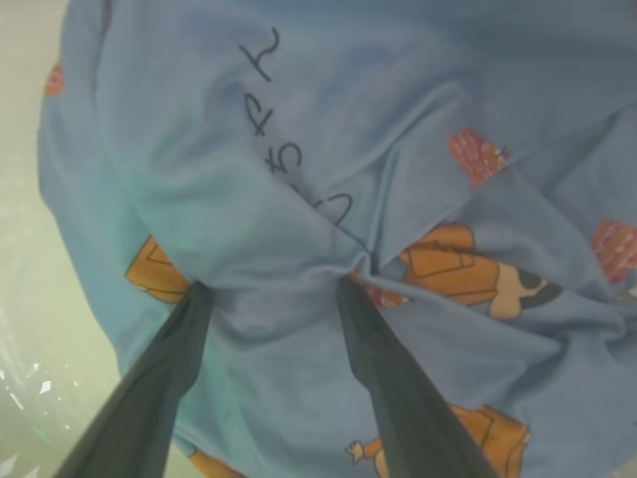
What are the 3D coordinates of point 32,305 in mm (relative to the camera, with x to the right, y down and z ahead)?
(-105, 25, 107)

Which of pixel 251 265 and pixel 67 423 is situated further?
pixel 67 423

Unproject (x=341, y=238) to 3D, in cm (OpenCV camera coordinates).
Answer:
(0.6, 0.0, 8.9)

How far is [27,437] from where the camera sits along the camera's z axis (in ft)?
0.386

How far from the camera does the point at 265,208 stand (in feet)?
0.276

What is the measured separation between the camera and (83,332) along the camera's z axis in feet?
0.371

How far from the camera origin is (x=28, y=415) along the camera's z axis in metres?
0.119

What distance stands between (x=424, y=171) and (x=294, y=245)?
0.039 metres

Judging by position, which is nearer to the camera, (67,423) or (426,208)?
(426,208)

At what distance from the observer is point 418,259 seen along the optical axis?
88 millimetres

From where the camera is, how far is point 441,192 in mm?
87

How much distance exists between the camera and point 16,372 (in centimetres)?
11.4

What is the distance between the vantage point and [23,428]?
118 millimetres

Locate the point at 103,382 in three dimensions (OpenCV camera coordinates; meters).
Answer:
(-0.085, 0.057, 0.120)

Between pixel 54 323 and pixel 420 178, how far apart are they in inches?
5.32

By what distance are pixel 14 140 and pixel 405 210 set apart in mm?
120

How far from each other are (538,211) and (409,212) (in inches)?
1.45

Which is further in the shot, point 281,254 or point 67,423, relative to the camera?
point 67,423

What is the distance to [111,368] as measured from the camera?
11.9cm

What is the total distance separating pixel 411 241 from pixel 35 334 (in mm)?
137
